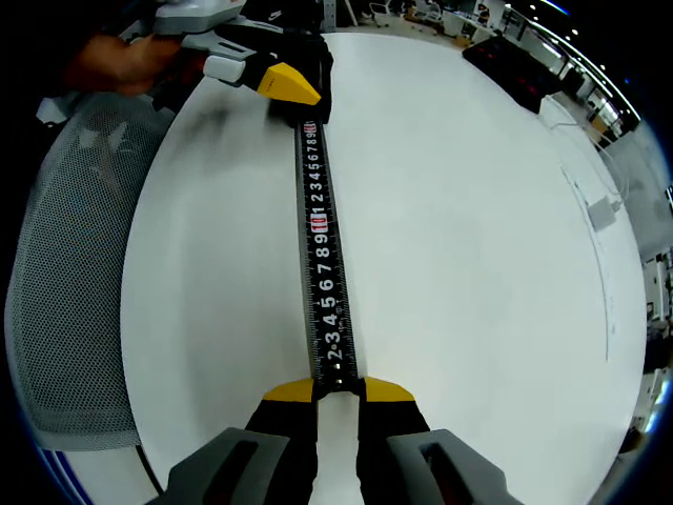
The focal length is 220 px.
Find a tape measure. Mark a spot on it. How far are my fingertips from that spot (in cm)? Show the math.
Where the fingertips would meet: pixel (345, 370), depth ≈ 12.5 cm
Tape measure: pixel (326, 294), depth ≈ 11.9 cm
Ahead = object depth - fingertip depth = 11.9 - 12.5 = -0.6 cm
Right of the fingertips ≈ -1.1 cm
Down from the fingertips ≈ -4.8 cm
Total distance = sqrt(ahead^2 + right^2 + down^2) = sqrt((-0.6)^2 + (-1.1)^2 + (-4.8)^2) = 5.0 cm
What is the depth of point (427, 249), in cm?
14.4
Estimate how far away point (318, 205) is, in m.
0.14
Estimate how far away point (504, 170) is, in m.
0.17
